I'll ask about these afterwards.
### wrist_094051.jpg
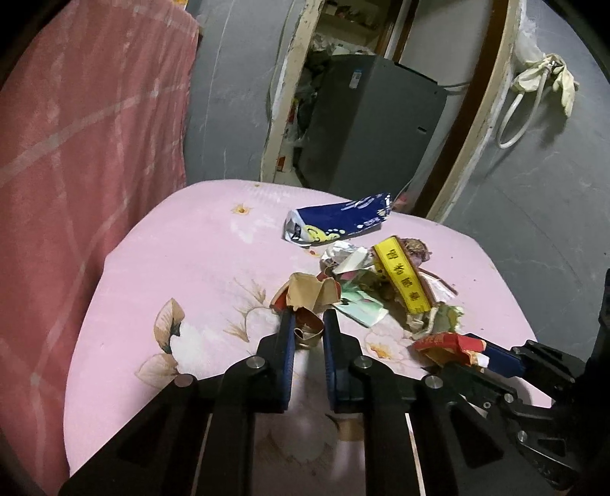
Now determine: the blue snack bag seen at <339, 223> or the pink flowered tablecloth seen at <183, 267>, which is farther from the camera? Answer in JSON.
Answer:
{"estimate": "blue snack bag"}
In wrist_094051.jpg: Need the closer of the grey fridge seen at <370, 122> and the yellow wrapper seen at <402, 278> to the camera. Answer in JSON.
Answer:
{"estimate": "yellow wrapper"}
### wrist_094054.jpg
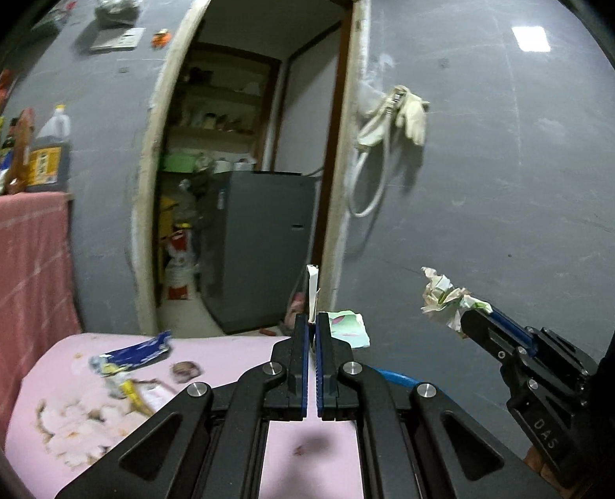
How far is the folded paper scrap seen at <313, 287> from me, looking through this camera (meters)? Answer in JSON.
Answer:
{"estimate_m": 0.126}
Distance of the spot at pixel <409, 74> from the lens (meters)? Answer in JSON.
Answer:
{"estimate_m": 0.720}
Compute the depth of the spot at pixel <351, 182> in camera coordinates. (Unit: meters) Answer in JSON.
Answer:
{"estimate_m": 0.775}
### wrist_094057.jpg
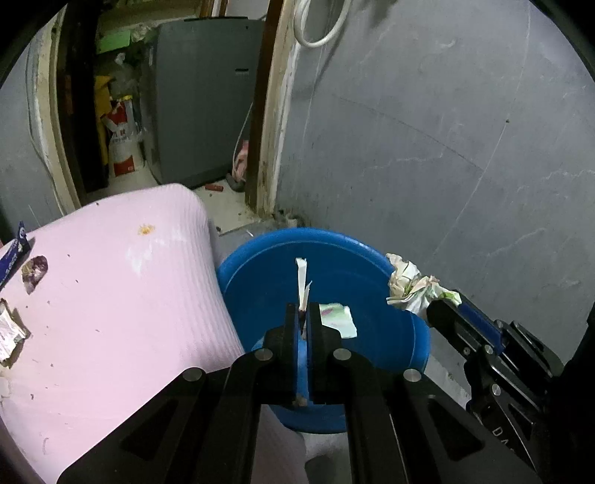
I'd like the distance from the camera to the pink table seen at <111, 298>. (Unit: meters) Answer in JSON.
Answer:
{"estimate_m": 0.111}
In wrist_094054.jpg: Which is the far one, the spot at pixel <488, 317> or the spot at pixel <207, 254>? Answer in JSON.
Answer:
{"estimate": "spot at pixel <207, 254>"}
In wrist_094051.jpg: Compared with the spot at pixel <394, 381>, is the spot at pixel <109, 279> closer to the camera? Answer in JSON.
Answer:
{"estimate": false}
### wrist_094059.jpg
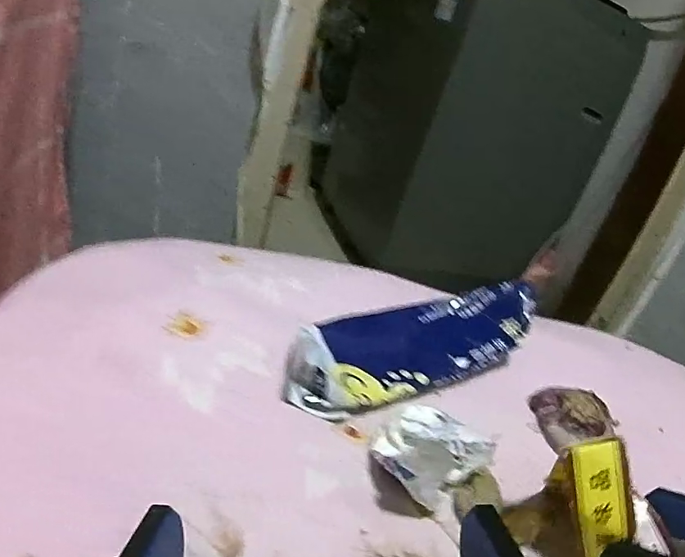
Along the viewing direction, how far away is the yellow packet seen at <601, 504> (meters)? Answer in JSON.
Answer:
{"estimate_m": 0.132}
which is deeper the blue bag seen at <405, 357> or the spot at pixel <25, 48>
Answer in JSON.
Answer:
{"estimate": "spot at pixel <25, 48>"}
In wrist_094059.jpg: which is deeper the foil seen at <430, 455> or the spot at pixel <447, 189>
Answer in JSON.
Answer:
{"estimate": "spot at pixel <447, 189>"}
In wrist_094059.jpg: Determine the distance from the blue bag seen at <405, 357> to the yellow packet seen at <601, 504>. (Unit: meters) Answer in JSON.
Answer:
{"estimate_m": 0.100}
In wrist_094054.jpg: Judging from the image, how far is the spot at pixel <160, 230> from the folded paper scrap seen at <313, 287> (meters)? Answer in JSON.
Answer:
{"estimate_m": 1.535}
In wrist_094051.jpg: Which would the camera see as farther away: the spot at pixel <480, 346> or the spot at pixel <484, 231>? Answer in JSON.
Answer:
{"estimate": "spot at pixel <484, 231>"}
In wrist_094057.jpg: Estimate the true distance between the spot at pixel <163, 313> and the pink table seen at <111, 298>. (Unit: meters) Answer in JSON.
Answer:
{"estimate_m": 0.044}
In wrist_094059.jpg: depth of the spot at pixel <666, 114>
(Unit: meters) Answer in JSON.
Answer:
{"estimate_m": 0.762}
